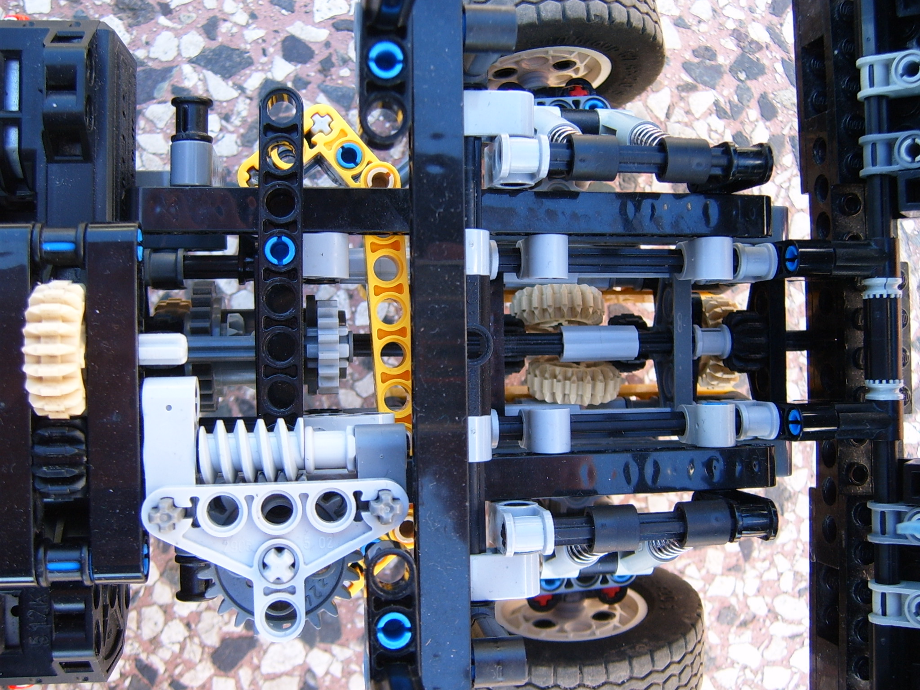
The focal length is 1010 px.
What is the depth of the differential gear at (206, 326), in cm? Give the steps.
Opposite edges: (203, 280), (203, 412)
True size ≈ 2.6 cm
Size in the image = 412 - 280 = 132 px
Distance = focal length * true size / size in the image = 1010 * 2.6 / 132 = 19.9 cm
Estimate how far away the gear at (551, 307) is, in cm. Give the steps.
Opposite edges: (510, 307), (604, 307)
True size ≈ 2.2 cm
Size in the image = 604 - 510 = 94 px
Distance = focal length * true size / size in the image = 1010 * 2.2 / 94 = 23.6 cm
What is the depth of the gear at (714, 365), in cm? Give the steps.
Opposite edges: (722, 294), (718, 391)
True size ≈ 2.3 cm
Size in the image = sqrt((722 - 718)^2 + (391 - 294)^2) = 97 px
Distance = focal length * true size / size in the image = 1010 * 2.3 / 97 = 23.9 cm
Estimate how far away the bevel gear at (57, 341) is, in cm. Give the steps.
Opposite edges: (53, 280), (54, 418)
True size ≈ 2.2 cm
Size in the image = sqrt((54 - 53)^2 + (418 - 280)^2) = 138 px
Distance = focal length * true size / size in the image = 1010 * 2.2 / 138 = 16.1 cm
